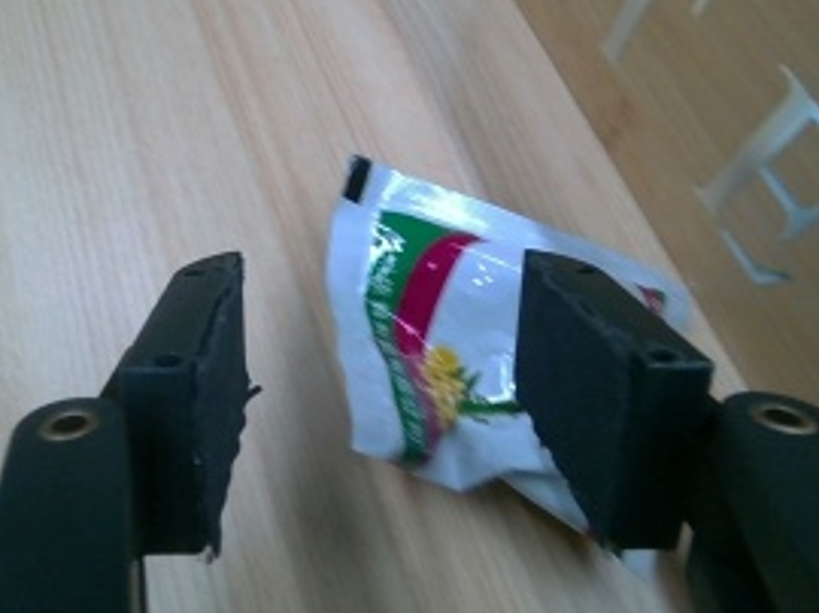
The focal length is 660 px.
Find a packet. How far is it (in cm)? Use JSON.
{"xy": [429, 247], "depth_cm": 13.6}
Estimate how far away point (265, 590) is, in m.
0.123
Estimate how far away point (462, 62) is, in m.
0.182
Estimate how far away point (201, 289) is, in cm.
8.8
